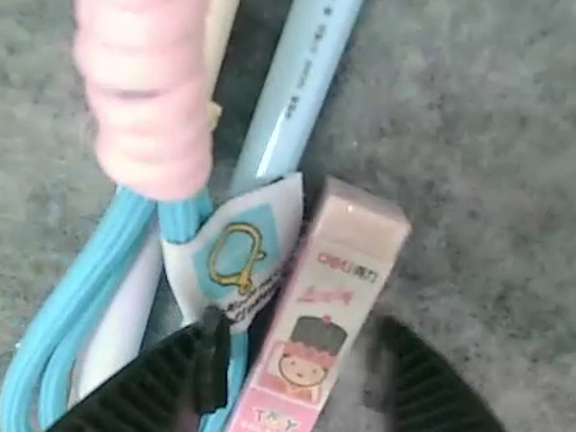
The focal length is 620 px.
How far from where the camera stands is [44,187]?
0.124 m

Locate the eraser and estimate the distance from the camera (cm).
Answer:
(312, 323), 12.5 cm

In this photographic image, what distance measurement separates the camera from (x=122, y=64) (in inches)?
3.39

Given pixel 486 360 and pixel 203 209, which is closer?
pixel 203 209

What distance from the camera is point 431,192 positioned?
0.406 feet

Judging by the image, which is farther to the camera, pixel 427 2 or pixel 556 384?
pixel 556 384

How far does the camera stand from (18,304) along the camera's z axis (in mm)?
133

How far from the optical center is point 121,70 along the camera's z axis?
8.7 cm

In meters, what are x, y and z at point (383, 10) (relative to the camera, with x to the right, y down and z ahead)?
(0.017, -0.037, 0.112)

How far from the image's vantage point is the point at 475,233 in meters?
0.126

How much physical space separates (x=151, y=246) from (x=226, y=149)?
2.5 cm

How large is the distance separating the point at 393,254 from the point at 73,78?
0.069m

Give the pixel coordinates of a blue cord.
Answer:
(52, 378)

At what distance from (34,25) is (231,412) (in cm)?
9.1

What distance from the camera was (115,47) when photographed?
0.085 m

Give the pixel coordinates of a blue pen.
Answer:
[312, 48]

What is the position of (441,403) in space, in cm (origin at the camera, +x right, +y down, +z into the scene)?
(2.6, 3.2, 10.4)

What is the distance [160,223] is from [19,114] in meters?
0.035

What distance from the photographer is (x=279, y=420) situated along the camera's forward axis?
0.443 ft
